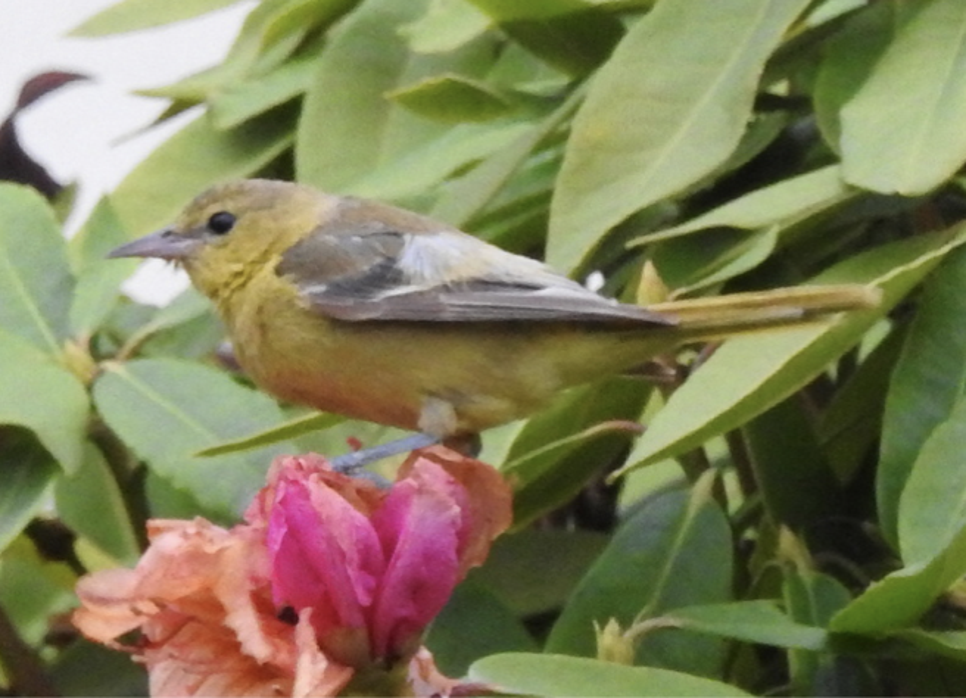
| the bird at (421, 309) depth estimate (cm) | 53.1 |
| distance from camera to the spot at pixel (264, 298) (cm) | 55.6 |
| camera-to-spot at pixel (454, 309) distance (cm) | 52.6 |
| the spot at pixel (454, 309) / the bird at (421, 309) distance (cm) | 1.0 |
| viewer distance to the spot at pixel (69, 439) (cm) | 48.5 |
